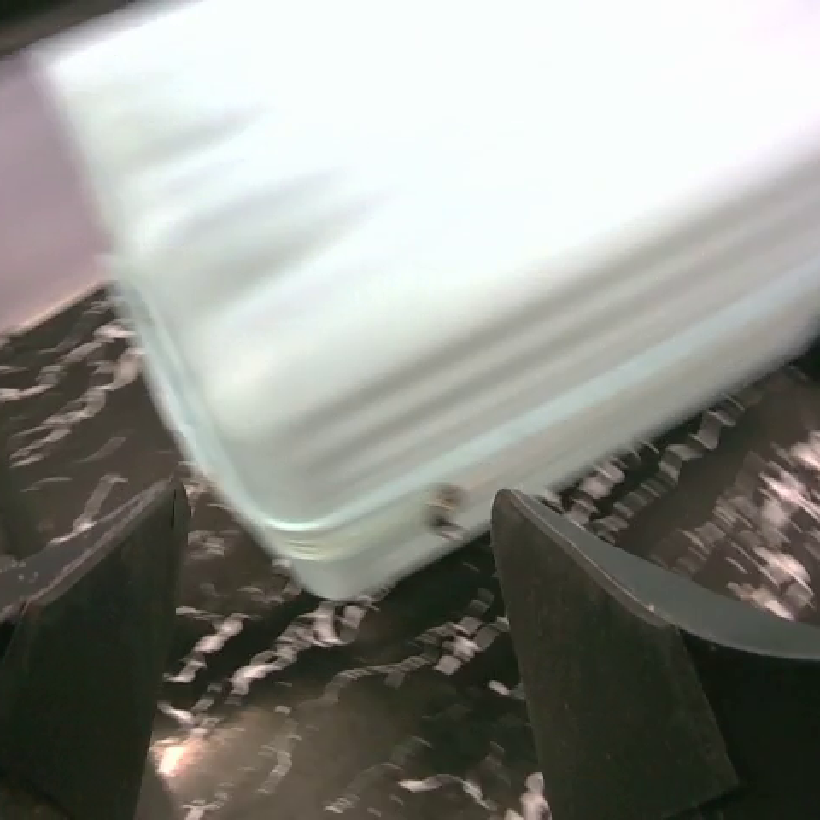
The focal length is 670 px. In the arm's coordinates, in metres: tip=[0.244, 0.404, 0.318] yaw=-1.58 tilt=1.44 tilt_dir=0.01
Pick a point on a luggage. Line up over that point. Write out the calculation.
Luggage: at (441, 251)
Spot straight below the gripper: (416, 714)
Gap right in the picture: about 0.033 m
Gap up in the picture: about 0.124 m
Picture right, in the arm's axes = (cos(yaw), sin(yaw)) = (cos(-1.58), sin(-1.58)) = (-0.009, -1.000)
Picture up, in the arm's axes = (-sin(yaw), cos(yaw)) = (1.000, -0.009)
Move = gap right * picture right + gap up * picture up = 0.033 * (-0.009, -1.000) + 0.124 * (1.000, -0.009) = (0.124, -0.034) m
New position = tip + move = (0.244, 0.404) + (0.124, -0.034) = (0.368, 0.370) m
Distance to move = sqrt(0.124^2 + (-0.034)^2) = 0.129 m
Lined up before moving (within 0.02 m)? 0.129 >= 0.02, so no
